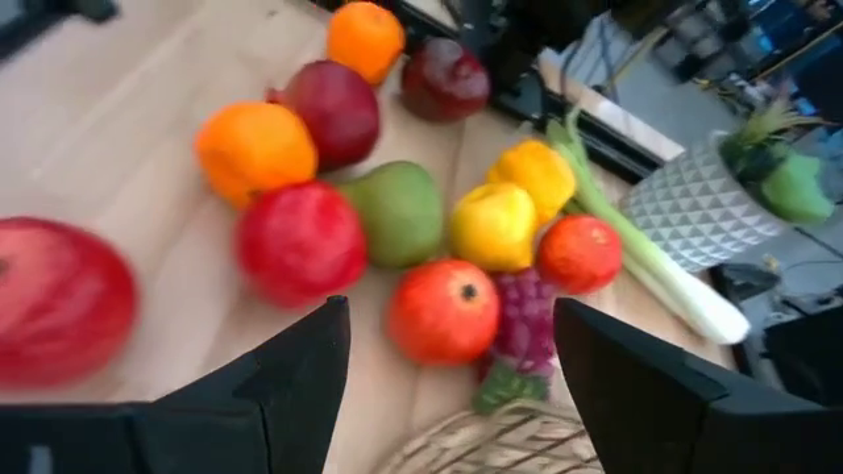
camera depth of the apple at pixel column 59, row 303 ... 6.9 inches
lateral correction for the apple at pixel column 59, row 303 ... left
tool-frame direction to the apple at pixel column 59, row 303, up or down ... down
